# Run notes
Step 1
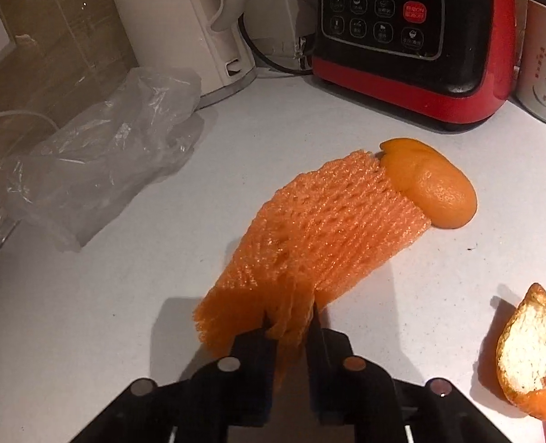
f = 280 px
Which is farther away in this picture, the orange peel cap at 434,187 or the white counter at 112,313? The white counter
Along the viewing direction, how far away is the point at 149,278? 172 mm
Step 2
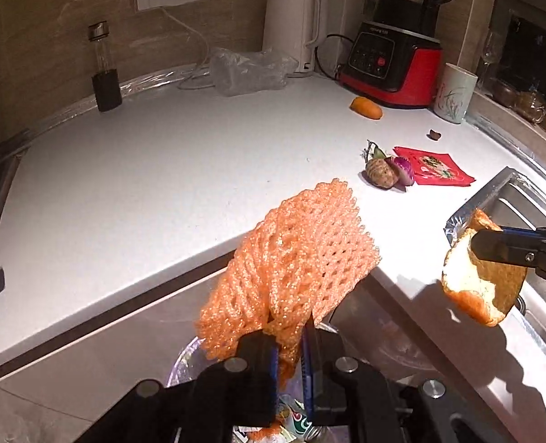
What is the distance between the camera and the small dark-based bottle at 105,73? 483 mm
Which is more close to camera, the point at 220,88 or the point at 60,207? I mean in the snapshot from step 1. The point at 60,207
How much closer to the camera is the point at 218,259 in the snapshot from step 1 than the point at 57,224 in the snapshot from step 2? 108 mm
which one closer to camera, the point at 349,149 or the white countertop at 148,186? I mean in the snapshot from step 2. The white countertop at 148,186
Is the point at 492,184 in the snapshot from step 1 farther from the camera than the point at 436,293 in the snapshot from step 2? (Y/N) N
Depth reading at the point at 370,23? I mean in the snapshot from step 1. 180 mm
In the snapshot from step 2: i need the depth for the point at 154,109 506 mm
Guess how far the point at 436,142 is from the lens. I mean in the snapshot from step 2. 453 mm
